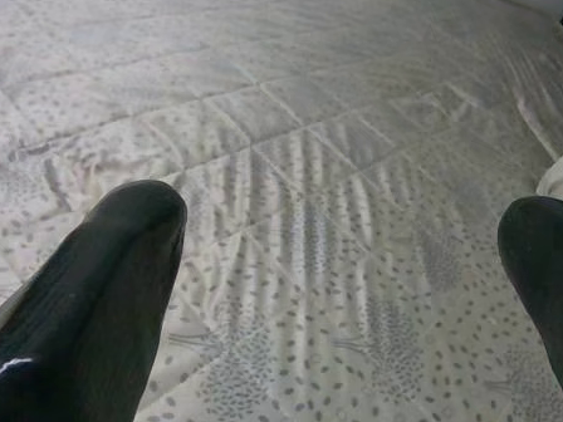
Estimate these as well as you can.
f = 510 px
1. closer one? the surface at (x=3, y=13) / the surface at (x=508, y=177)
the surface at (x=3, y=13)
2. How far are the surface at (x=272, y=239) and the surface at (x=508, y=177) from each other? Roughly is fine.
44 cm
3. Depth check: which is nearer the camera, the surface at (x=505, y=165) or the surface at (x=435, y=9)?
the surface at (x=505, y=165)
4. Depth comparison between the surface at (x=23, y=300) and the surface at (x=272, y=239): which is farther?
the surface at (x=272, y=239)
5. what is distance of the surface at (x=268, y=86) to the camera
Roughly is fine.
74 cm
